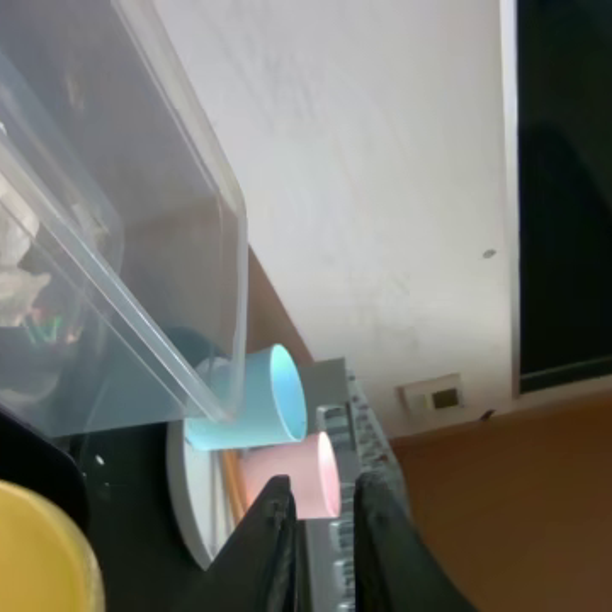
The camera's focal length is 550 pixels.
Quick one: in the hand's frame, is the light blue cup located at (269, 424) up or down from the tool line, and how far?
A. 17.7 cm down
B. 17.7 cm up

A. 17.7 cm down

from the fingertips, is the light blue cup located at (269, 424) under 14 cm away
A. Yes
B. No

B. No

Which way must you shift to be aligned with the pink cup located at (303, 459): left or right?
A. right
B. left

B. left

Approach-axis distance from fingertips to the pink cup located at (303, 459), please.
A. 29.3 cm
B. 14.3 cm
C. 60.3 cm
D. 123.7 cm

A. 29.3 cm

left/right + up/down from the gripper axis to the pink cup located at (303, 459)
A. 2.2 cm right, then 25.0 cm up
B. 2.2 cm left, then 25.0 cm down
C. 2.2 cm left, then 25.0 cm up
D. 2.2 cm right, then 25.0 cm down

B. 2.2 cm left, then 25.0 cm down

